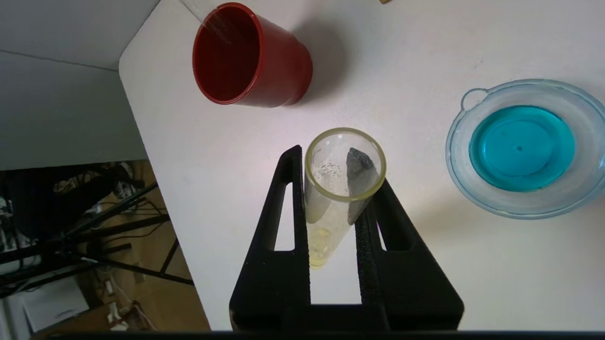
Please determine how far apart the dark-red cup near 273,70 and the surface at 586,57 are. In cm, please. A rough figure will do. Use a full sentence.

The Euclidean distance from the dark-red cup near 273,70 to the surface at 586,57 measures 22 centimetres.

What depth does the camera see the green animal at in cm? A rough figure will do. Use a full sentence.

No green animal in view, so I can't say.

